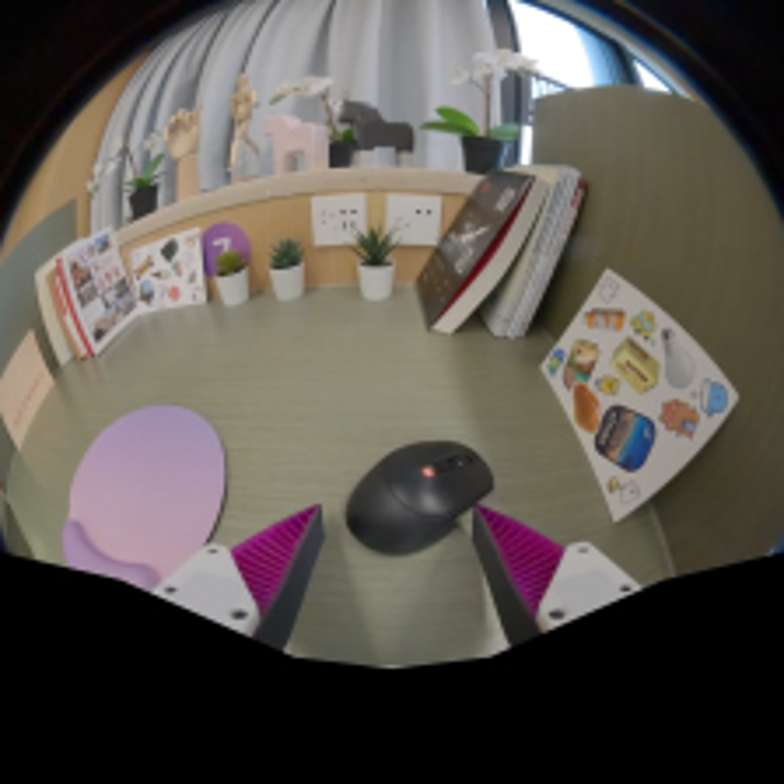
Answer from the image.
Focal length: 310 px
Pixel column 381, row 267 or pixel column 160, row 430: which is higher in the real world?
Pixel column 381, row 267
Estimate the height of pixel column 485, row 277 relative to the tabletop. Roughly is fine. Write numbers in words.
Eight centimetres
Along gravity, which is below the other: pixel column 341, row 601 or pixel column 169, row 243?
Pixel column 341, row 601
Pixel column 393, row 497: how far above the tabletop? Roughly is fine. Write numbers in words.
Three centimetres
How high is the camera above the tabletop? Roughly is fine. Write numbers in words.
Twenty centimetres
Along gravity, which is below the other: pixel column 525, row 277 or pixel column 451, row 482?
Pixel column 451, row 482
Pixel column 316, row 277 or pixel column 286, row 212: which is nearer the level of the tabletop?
Pixel column 316, row 277
